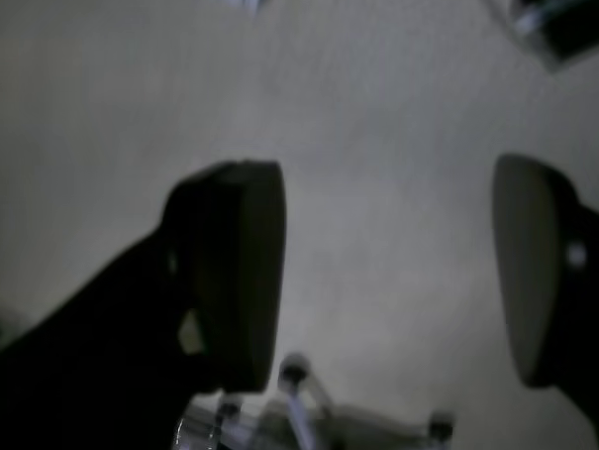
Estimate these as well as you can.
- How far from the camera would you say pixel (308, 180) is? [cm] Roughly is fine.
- It's 36 cm away.
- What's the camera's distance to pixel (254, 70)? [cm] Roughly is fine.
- Depth: 32 cm.
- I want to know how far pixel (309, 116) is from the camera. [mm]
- It's 329 mm away.
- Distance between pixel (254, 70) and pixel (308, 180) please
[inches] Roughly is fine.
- ~3 in
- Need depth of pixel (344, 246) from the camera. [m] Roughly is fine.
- Around 0.39 m.
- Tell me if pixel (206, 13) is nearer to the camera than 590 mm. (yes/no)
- Yes.
